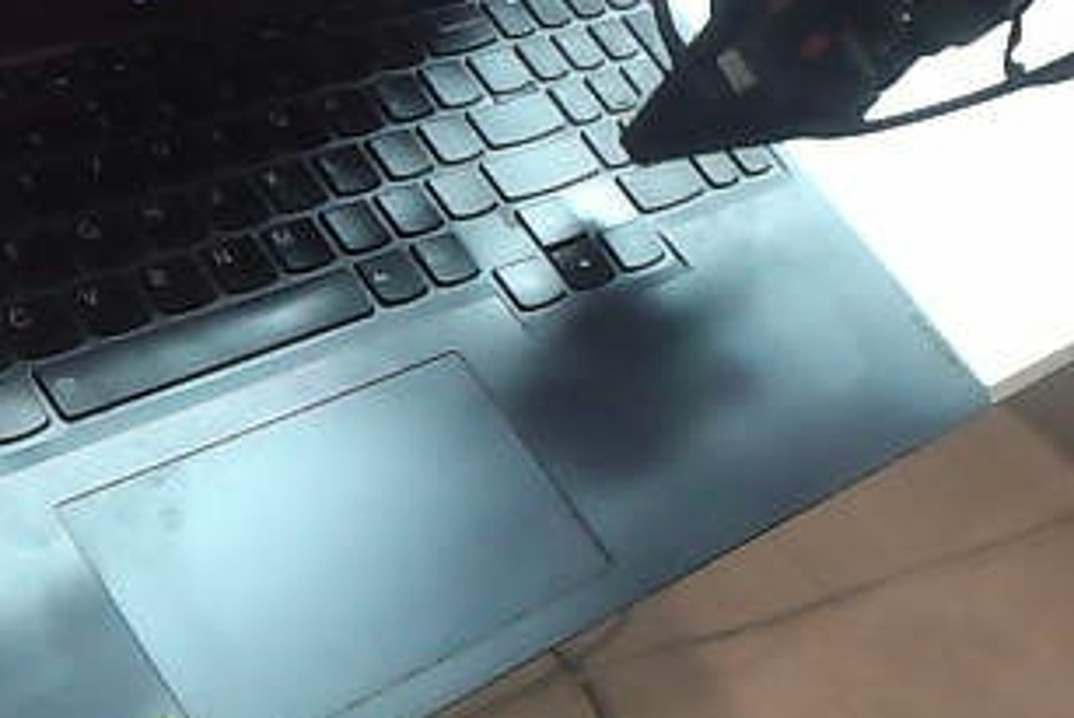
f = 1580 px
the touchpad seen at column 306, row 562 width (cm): 7
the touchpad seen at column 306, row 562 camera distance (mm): 386
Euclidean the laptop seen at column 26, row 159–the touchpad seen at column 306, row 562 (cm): 13
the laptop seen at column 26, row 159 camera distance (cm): 42
